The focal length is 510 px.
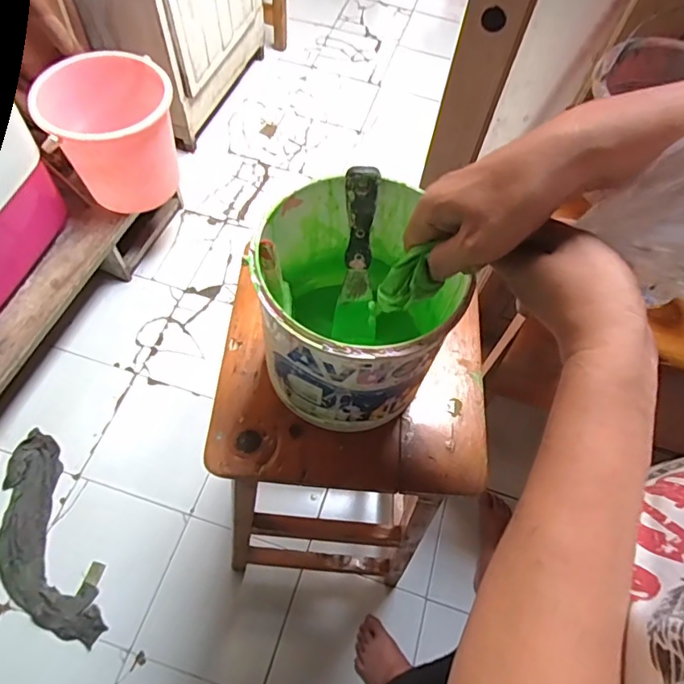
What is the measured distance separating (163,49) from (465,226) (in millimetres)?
1713

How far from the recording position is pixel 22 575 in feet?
3.809

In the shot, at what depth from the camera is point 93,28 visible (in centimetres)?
158.8

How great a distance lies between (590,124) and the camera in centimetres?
26.9

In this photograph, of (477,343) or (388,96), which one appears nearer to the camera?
(477,343)

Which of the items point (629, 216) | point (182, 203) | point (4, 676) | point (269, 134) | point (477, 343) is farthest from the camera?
point (269, 134)

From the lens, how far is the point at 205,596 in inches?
45.70

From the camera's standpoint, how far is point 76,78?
1.320m

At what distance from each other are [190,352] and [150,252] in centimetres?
43.2

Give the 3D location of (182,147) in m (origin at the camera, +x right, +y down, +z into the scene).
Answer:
(-0.611, -0.744, 1.942)

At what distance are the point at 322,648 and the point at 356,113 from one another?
1906 millimetres

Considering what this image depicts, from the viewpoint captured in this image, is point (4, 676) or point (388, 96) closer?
point (4, 676)

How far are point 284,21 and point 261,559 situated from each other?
7.564ft

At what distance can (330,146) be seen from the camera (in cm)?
199.5

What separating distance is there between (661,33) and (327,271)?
24.39 inches

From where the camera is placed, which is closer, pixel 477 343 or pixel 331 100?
pixel 477 343

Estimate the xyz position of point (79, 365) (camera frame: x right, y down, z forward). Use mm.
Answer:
(-741, 67, 1432)

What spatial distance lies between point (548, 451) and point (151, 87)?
59.23 inches

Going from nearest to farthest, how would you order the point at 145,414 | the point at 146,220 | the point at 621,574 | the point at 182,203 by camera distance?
the point at 621,574
the point at 145,414
the point at 146,220
the point at 182,203

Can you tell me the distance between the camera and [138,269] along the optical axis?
5.341 ft

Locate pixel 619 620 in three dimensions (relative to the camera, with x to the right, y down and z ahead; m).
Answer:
(0.135, 0.135, 0.247)

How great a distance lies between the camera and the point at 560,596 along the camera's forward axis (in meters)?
0.246

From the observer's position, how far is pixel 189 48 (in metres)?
1.688
